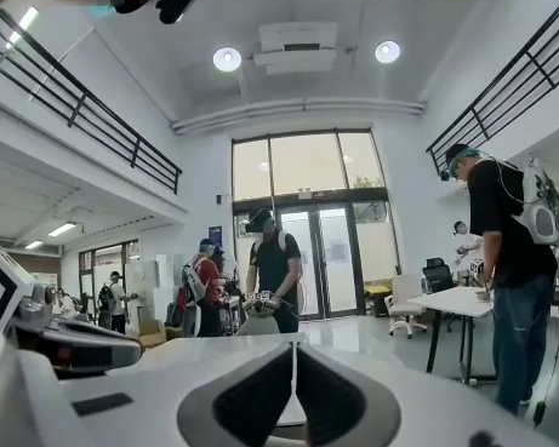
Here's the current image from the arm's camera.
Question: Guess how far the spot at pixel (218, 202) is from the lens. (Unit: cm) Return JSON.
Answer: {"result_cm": 392.0}

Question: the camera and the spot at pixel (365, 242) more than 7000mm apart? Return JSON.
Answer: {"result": false}

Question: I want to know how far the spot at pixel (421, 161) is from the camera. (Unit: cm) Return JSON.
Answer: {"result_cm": 362.0}

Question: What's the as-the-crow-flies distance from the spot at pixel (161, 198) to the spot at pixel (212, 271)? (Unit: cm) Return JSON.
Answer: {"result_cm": 215.2}

